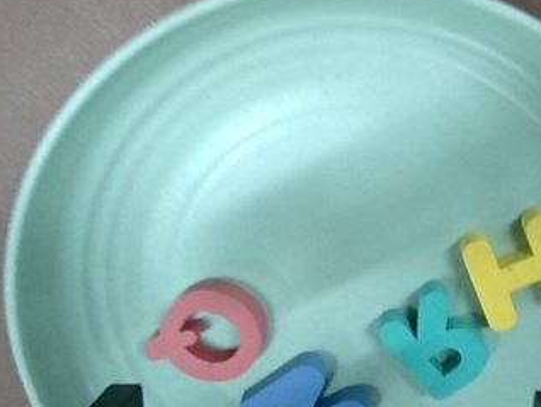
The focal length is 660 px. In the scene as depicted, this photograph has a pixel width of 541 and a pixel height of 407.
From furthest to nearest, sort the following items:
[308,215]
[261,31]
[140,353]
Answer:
1. [140,353]
2. [308,215]
3. [261,31]

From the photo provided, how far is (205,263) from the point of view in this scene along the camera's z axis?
21.7cm

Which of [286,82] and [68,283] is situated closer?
[286,82]

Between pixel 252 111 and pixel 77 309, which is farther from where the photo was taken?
pixel 77 309

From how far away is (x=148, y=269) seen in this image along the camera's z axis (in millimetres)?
220

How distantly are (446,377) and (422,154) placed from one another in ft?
0.236

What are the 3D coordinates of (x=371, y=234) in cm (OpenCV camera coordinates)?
(3.2, 1.0, 20.5)

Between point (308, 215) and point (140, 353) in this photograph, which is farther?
point (140, 353)

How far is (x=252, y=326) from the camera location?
214 millimetres

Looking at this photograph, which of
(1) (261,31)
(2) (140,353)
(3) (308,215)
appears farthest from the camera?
(2) (140,353)

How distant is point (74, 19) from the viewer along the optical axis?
0.203 meters

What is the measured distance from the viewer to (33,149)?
218 mm

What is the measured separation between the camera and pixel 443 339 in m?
0.202

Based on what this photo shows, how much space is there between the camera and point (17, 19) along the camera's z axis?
0.674 ft

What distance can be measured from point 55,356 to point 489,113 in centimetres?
15.1

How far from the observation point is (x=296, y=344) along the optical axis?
8.73 inches

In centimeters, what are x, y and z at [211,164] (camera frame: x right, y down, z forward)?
(-1.7, -1.2, 20.6)

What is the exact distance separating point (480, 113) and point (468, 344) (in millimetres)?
73

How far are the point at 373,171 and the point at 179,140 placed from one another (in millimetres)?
59

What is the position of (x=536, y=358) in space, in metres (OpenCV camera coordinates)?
(0.087, 0.051, 0.208)

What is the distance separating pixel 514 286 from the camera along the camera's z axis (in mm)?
193

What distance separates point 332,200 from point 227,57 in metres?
0.053
